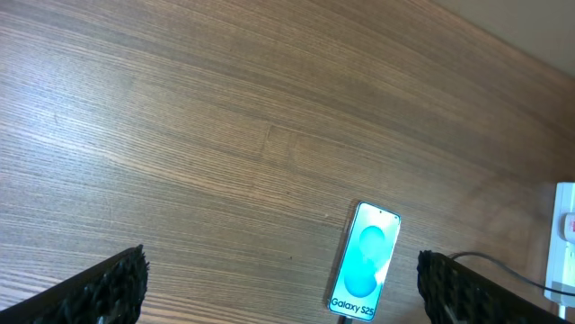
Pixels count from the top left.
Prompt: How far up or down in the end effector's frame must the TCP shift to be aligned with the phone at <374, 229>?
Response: 18.1 centimetres down

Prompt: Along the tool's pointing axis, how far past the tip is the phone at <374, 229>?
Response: approximately 24.2 centimetres

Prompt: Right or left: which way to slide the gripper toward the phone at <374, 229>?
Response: right

